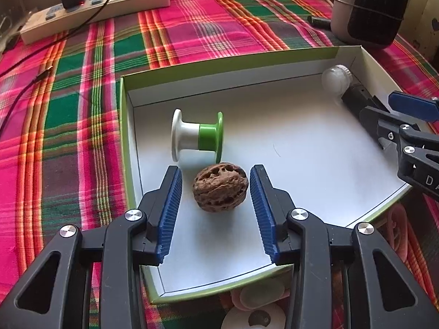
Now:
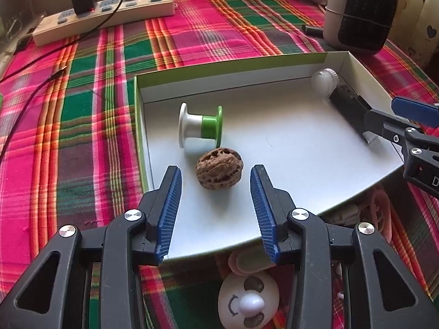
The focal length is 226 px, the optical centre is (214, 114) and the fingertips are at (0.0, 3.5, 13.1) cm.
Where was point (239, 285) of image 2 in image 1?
[243, 321]
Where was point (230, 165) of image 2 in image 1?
[234, 186]
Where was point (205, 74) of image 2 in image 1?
[202, 72]
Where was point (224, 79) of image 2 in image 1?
[225, 78]
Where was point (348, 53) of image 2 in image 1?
[360, 47]
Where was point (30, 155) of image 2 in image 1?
[14, 167]
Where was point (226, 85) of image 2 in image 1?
[227, 84]
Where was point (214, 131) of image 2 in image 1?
[213, 142]
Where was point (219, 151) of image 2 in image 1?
[220, 168]
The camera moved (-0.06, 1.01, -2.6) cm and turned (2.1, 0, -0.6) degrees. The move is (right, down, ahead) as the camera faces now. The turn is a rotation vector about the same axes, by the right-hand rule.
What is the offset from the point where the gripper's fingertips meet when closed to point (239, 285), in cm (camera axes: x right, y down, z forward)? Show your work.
In image 1: (243, 321)
Lens distortion: too large to triangulate
Estimated depth ≈ 9.6 cm
Right of the camera ≈ 1.3 cm
Down from the camera ≈ 9.3 cm
From the fingertips = (right, down, depth) - fingertips = (1.3, 9.3, 9.6) - (0.0, 3.5, 13.1) = (1.3, 5.8, -3.5) cm
Between the fingers? no
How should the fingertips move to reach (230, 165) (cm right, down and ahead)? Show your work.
In image 1: (234, 186)
Lens distortion: small
Corrected for the turn = (234, 186) rotated by (-2.1, 0, 0.6) degrees = (233, 195)
Shift in y = 195 - 165 = 30 px
Pixels from centre = 195 - 114 = 81 px
Depth = (focal length · move down - pixels from centre · move ahead) / shift = (226 · 1.01 - 81 · (-2.6)) / 30 = (228.26 - (-210.6)) / 30 = 438.86 / 30 = 14.6 cm
Right of the camera = (x - centre x) · depth / focal length = (230 - 214) · 14.6 / 226 = 1.0 cm
Down from the camera = (y - centre y) · depth / focal length = (165 - 114) · 14.6 / 226 = 3.3 cm
From the fingertips = (right, down, depth) - fingertips = (1.0, 3.3, 14.6) - (0.0, 3.5, 13.1) = (1.0, -0.2, 1.5) cm
Between the fingers? maybe
